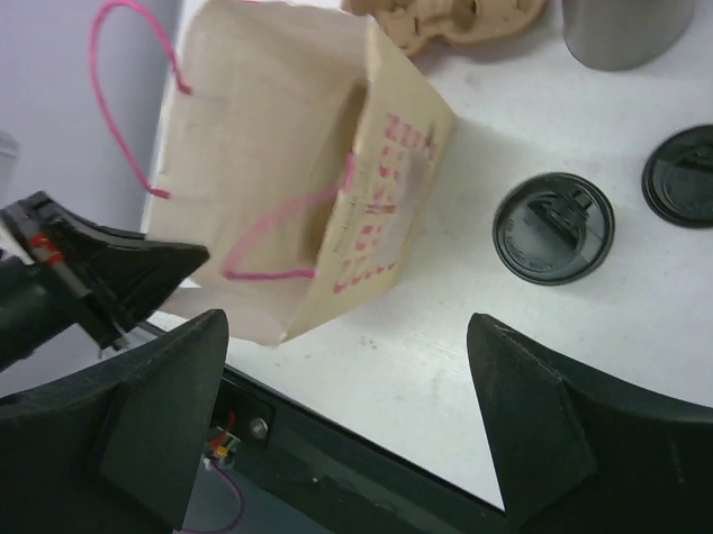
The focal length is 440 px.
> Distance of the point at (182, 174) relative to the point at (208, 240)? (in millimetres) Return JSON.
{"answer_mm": 58}
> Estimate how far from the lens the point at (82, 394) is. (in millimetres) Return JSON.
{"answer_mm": 76}
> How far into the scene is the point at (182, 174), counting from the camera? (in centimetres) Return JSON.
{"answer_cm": 32.4}
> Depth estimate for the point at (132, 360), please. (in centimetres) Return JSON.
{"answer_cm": 9.7}
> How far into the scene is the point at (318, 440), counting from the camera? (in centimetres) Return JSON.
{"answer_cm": 58.3}
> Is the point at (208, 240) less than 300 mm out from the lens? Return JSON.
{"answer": false}
